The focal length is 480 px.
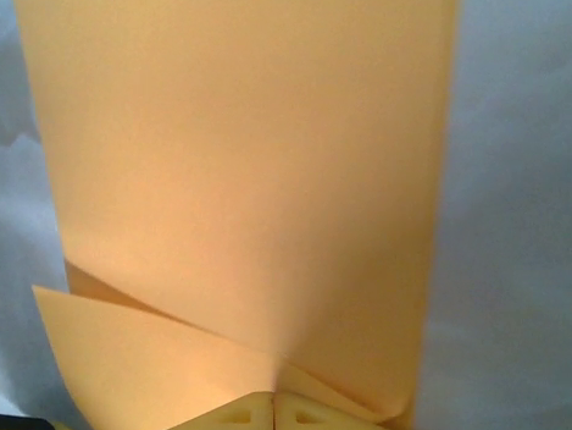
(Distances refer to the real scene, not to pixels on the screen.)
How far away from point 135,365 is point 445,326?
8.5cm

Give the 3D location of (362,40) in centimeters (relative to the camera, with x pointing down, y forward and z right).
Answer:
(-2.3, 6.4, 1.0)

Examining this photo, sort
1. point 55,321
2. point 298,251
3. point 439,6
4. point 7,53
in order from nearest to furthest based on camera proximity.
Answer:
1. point 439,6
2. point 298,251
3. point 7,53
4. point 55,321

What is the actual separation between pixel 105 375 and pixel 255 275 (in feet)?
0.248

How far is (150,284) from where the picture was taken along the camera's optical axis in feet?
0.354

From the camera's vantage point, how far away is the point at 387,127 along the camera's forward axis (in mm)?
65

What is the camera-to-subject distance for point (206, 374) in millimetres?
103

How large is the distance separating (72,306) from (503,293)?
0.390 ft

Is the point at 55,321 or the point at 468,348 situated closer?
the point at 468,348

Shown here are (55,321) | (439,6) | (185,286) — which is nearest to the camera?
(439,6)

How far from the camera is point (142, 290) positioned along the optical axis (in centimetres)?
11.1

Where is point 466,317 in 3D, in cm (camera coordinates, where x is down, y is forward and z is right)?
(1.4, 6.5, 2.4)

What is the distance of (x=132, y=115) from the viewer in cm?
9.6

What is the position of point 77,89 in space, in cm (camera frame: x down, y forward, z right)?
(-2.8, 10.6, -4.7)

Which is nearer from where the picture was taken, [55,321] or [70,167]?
[70,167]

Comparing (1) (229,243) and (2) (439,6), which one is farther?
(1) (229,243)

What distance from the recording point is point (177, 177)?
3.64 inches

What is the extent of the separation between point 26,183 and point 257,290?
3.50 inches

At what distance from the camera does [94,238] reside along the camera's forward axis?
4.70 inches

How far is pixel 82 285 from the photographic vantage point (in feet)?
0.427

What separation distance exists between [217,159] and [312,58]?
2.6 cm

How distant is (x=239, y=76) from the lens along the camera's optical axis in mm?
77

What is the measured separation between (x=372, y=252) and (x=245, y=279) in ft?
0.090
